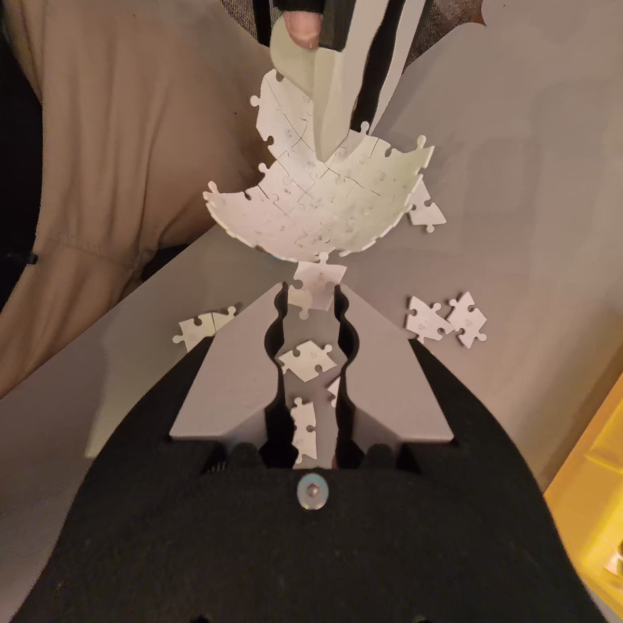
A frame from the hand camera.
From where this photo was taken, how far away is the half-built puzzle ball near [320, 209] in millimeters?

187

Say which is nearer to the lens: point [387, 229] or the yellow plastic bin near [590, 455].

point [387, 229]

Which object lies further away from the lens, the matte grey tabletop near [505, 168] or point [205, 528]?

matte grey tabletop near [505, 168]

Of point [492, 141] and point [130, 261], which lies nearer to the camera?

point [492, 141]

Looking at this photo, what's the depth of point [568, 360] in millimeters?

206

How far into the scene is point [9, 324], counting from the camera in millimeters?

189

What distance separates point [598, 165] from the camera in millimeters?

217

Between the matte grey tabletop near [505, 168] and the half-built puzzle ball near [320, 209], what's the distance in millimeters?

158

